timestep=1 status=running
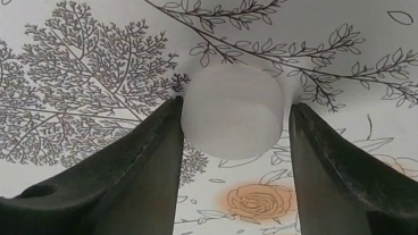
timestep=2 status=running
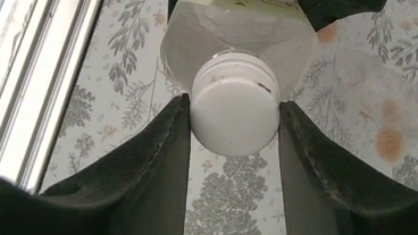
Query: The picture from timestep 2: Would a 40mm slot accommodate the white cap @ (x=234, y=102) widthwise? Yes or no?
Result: yes
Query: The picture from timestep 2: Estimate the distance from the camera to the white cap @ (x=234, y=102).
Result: 142mm
